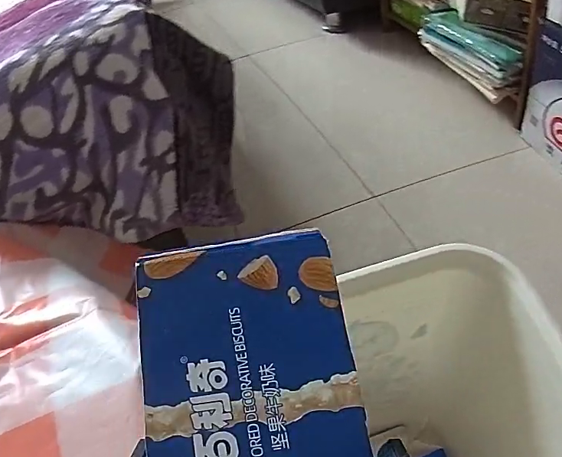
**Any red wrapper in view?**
nope

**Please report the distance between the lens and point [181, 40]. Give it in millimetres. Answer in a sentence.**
Point [181, 40] appears at a camera distance of 465 millimetres.

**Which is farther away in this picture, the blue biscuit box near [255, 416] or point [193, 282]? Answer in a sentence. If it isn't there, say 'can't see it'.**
From the camera's viewpoint, the farther of the blue biscuit box near [255, 416] and point [193, 282] is point [193, 282].

